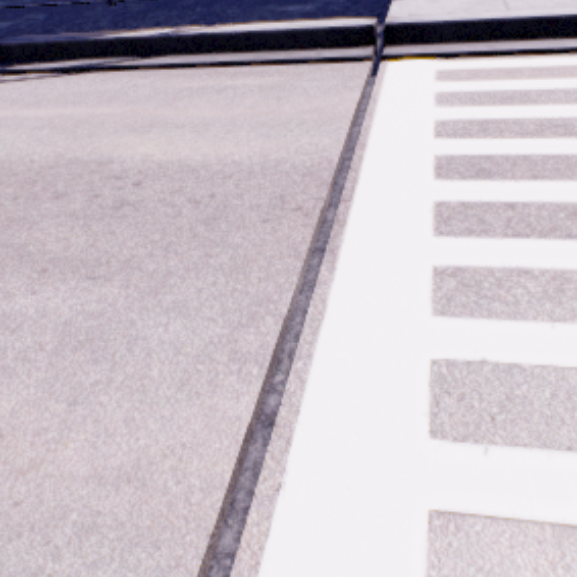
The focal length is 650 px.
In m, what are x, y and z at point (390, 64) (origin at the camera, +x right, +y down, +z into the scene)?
(0.99, -2.20, 6.26)

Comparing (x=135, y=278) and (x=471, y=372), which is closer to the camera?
(x=471, y=372)

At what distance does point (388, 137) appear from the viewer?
15.0ft

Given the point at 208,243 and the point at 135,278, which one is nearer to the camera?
the point at 135,278

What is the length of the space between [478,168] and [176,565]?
9.89 ft

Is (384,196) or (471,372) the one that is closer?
(471,372)

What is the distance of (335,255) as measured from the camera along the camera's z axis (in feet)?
10.7

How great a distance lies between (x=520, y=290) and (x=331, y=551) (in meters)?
1.53

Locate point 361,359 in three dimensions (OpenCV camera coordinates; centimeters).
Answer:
(29, 27, 256)

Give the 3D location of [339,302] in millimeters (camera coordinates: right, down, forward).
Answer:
(225, 56, 2906)

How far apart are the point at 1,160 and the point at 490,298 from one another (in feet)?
12.4

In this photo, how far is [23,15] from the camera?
33.7 feet

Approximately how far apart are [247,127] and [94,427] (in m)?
3.20

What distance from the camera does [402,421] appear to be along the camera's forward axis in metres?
2.28

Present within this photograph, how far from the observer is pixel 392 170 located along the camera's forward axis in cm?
409

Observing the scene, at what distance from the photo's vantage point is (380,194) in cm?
381

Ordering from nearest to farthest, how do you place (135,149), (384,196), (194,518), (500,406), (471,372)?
(194,518), (500,406), (471,372), (384,196), (135,149)

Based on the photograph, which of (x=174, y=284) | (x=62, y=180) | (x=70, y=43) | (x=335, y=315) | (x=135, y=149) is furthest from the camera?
(x=70, y=43)

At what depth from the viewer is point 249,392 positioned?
8.07ft

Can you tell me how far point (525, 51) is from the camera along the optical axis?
610 cm

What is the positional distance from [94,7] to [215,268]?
884 centimetres

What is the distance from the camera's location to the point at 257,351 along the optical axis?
266cm

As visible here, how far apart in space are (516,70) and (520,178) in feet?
7.83
